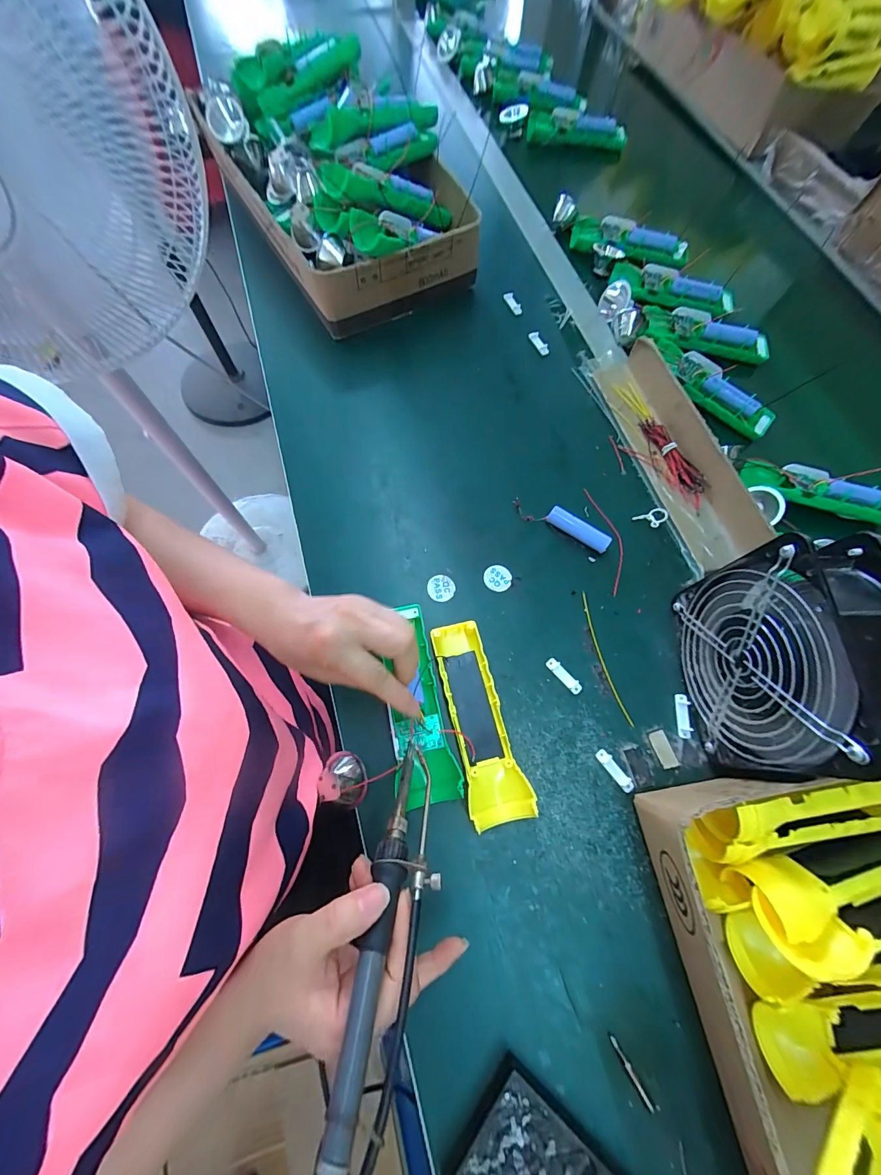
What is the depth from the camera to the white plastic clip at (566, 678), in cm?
36.6
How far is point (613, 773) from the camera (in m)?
0.336
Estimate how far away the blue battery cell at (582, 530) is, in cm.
40.8
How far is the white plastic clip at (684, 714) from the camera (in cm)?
35.5
